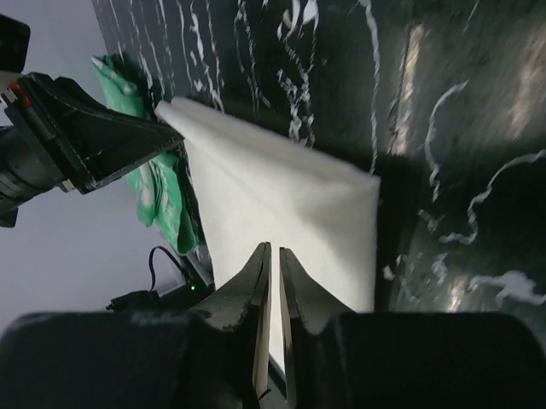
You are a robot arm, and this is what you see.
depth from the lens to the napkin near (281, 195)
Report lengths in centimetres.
18.2 cm
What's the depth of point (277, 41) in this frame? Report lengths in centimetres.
15.9 cm
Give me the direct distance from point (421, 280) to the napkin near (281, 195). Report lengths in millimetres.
81 mm
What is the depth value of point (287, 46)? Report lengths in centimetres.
15.5 cm
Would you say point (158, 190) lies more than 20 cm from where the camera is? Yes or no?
yes
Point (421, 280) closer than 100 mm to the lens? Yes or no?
no
